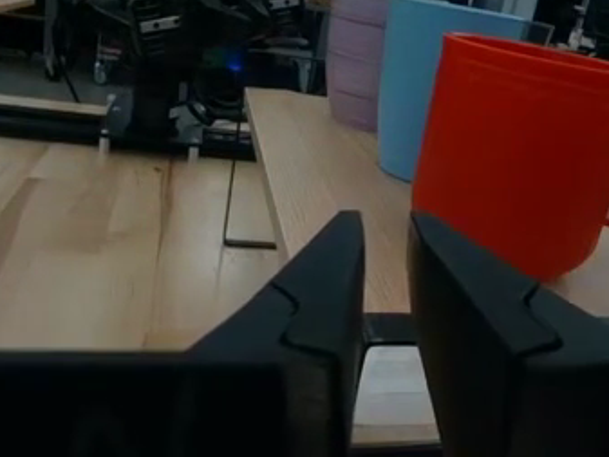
Distance the end effector must still advance to come level with the cup at 541,109? I need it in millimeters. Digits only. 108
What lateral correction lines the TCP up with the cup at 541,109? I need it in millimeters. Digits only. Count right as positive. 62
